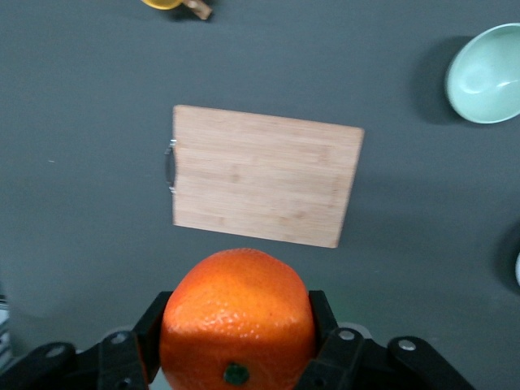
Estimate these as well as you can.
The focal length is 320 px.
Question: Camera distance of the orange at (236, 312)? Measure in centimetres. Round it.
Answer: 13 centimetres

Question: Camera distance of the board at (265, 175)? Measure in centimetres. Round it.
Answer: 58 centimetres

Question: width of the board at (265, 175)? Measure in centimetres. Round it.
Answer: 24 centimetres

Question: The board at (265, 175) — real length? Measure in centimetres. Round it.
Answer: 35 centimetres

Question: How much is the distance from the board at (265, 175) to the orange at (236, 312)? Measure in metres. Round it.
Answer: 0.46 metres

